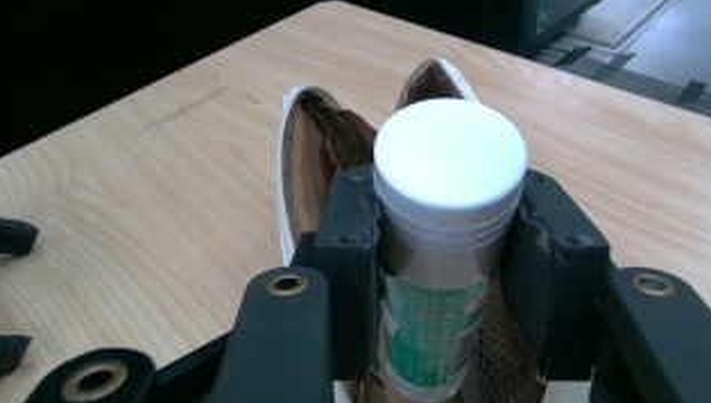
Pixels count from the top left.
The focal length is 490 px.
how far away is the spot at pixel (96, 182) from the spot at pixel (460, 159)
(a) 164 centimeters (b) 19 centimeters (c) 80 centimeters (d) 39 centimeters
d
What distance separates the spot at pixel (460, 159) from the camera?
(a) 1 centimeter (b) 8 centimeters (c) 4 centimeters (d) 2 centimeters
b
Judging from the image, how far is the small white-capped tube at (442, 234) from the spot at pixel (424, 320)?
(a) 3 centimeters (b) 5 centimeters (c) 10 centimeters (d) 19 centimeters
a
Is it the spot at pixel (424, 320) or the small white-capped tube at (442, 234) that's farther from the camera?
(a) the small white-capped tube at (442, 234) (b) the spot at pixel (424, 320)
b
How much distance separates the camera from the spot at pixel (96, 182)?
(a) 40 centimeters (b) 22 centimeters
a
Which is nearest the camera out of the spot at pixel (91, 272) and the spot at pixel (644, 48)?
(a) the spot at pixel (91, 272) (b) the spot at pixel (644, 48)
a
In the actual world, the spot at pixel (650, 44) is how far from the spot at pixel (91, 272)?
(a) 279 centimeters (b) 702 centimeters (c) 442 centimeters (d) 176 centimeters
d
